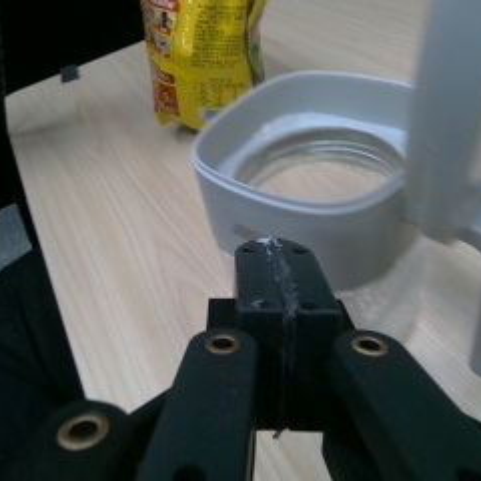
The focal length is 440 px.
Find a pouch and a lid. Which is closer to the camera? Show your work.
Pouch: at (203, 51), depth ≈ 30.0 cm
Lid: at (473, 121), depth ≈ 7.2 cm
Compare the depths: 7.2 < 30.0
Closer to the camera: lid
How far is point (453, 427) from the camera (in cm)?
5.4
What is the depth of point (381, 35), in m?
0.424
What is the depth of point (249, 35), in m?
0.299
